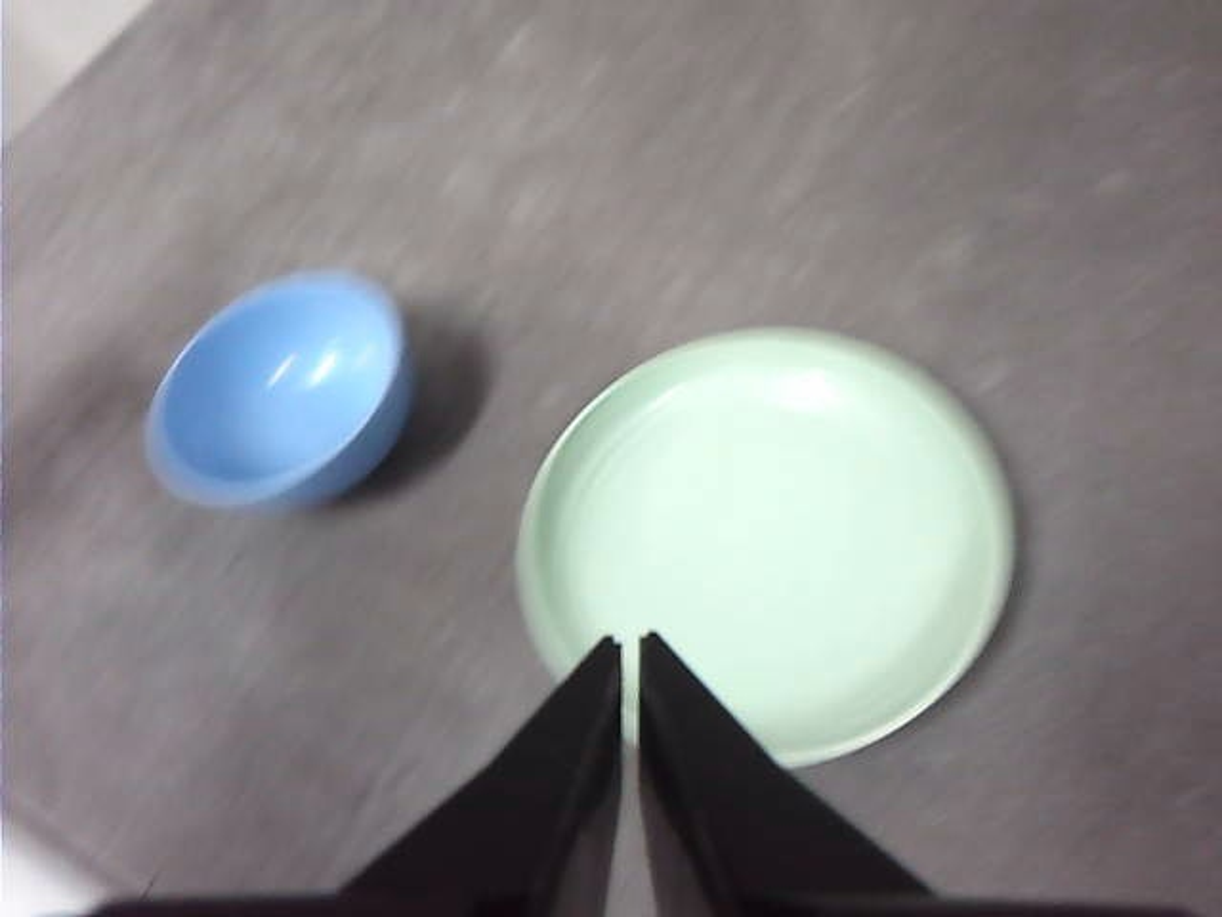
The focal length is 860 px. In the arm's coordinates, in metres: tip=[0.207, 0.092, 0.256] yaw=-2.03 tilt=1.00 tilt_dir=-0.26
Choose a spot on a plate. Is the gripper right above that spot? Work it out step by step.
Plate: at (778, 501)
Where the gripper would land: (813, 898)
Offset right in the image ≈ 0.003 m
Offset up in the image ≈ 0.157 m
Image right, in the arm's axes = (cos(yaw), sin(yaw)) = (cos(-2.03), sin(-2.03)) = (-0.443, -0.896)
Image up, in the arm's axes = (-sin(yaw), cos(yaw)) = (0.896, -0.443)
Move = offset right × image right + offset up × image up = 0.003 × (-0.443, -0.896) + 0.157 × (0.896, -0.443) = (0.139, -0.072) m
Goal = tip + move = (0.207, 0.092) + (0.139, -0.072) = (0.346, 0.020) m
Distance to move = √(0.139² + (-0.072)²) = 0.157 m
Lined up (within 0.02 m)? 0.157 ≥ 0.02, so no
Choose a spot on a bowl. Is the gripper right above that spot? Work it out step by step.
Bowl: at (281, 402)
Where the gripper would land: (813, 898)
Offset right in the image ≈ -0.260 m
Offset up in the image ≈ 0.248 m
Image right, in the arm's axes = (cos(yaw), sin(yaw)) = (cos(-2.03), sin(-2.03)) = (-0.443, -0.896)
Image up, in the arm's axes = (-sin(yaw), cos(yaw)) = (0.896, -0.443)
Move = offset right × image right + offset up × image up = -0.260 × (-0.443, -0.896) + 0.248 × (0.896, -0.443) = (0.337, 0.123) m
Goal = tip + move = (0.207, 0.092) + (0.337, 0.123) = (0.544, 0.215) m
Distance to move = √(0.337² + 0.123²) = 0.359 m
Lined up (within 0.02 m)? 0.359 ≥ 0.02, so no
